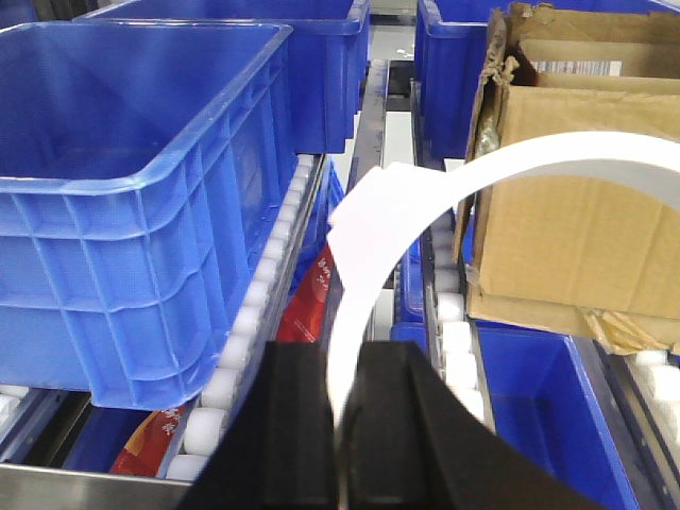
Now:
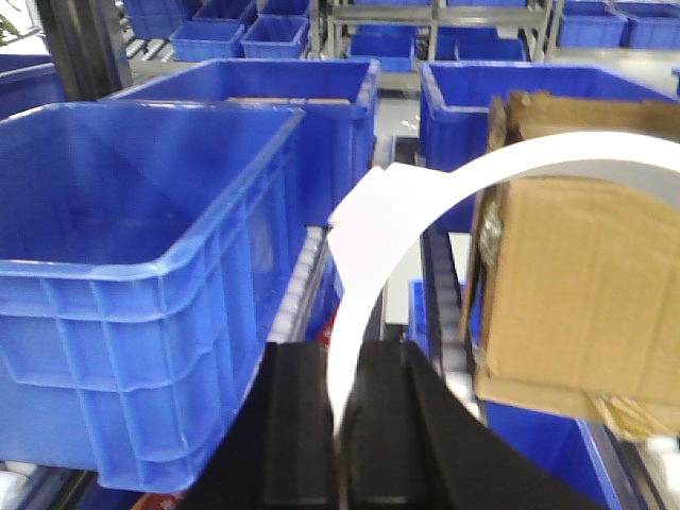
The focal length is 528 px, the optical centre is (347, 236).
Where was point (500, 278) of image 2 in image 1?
[495, 195]
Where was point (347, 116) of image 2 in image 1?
[338, 32]
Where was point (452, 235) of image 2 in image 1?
[447, 162]
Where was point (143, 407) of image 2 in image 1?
[132, 327]
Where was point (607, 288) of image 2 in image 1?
[604, 203]
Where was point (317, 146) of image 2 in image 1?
[306, 66]
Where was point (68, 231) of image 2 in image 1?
[50, 160]
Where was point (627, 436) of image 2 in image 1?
[617, 349]
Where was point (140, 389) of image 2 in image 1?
[126, 309]
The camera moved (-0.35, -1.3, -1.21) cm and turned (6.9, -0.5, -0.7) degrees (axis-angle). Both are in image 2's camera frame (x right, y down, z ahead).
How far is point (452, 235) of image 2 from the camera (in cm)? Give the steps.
Match in image 1: (447, 162)
Lens distortion: small
With the camera's turn undone = (447, 162) rotated by (-6.9, 0.5, 0.7) degrees = (451, 227)
Parallax in y = 227 - 235 = -8 px, too small to triangulate
Estimated depth: about 74.2 cm
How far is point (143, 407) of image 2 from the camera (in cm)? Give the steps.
Match in image 1: (132, 327)
Lens distortion: small
With the camera's turn undone = (132, 327) rotated by (-6.9, 0.5, 0.7) degrees = (130, 391)
Parallax in y = 391 - 407 = -16 px
Pixels from centre = 391 - 236 = 155 px
Depth = (focal length * move down - pixels from centre * move ahead) / parallax = (528 * (-1.3) - 155 * (-1.21)) / (-16) = (-686.4 - (-187.55)) / (-16) = -498.85 / (-16) = 31.2 cm
